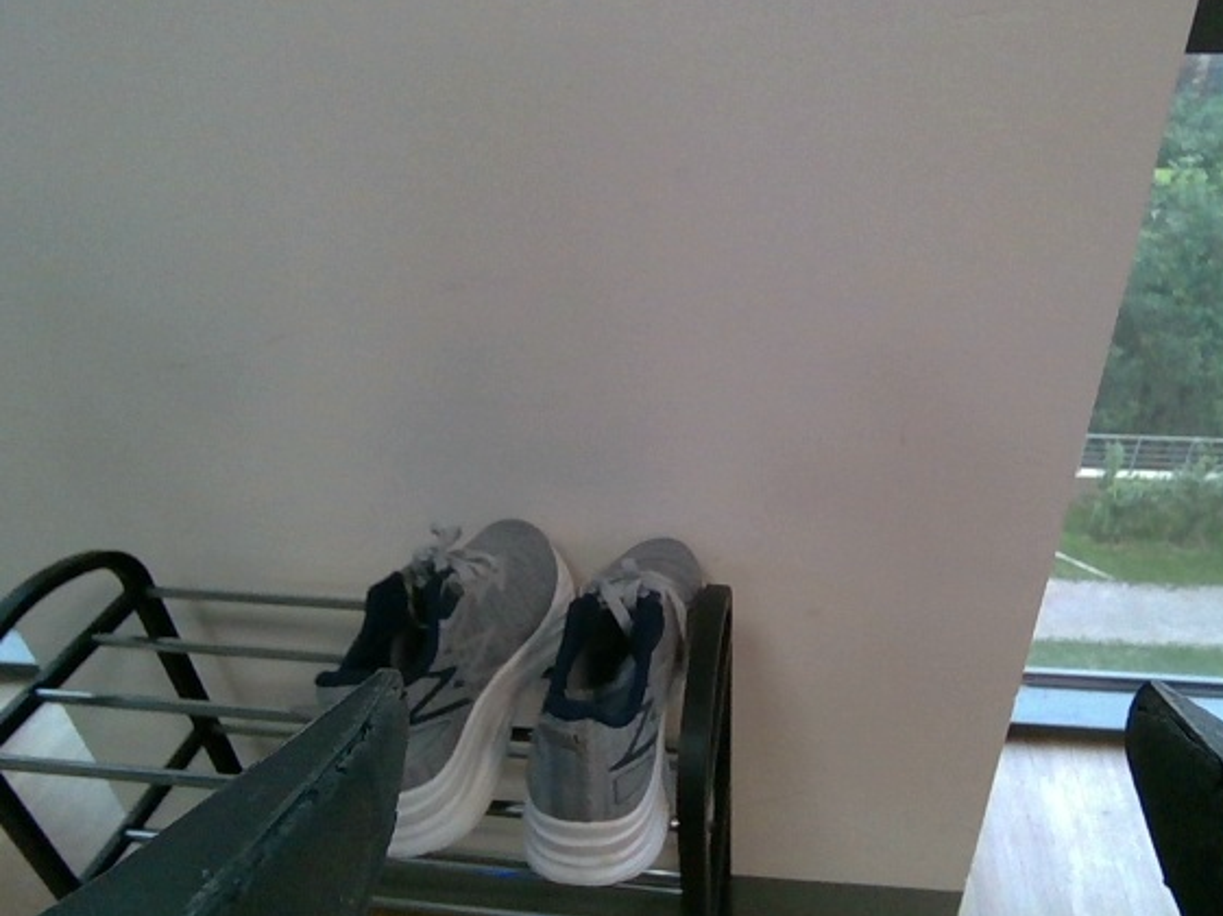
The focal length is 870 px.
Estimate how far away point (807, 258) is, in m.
0.532
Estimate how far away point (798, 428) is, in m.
0.587
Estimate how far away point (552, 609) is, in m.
0.591
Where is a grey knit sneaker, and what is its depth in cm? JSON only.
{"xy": [598, 801], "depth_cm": 47.7}
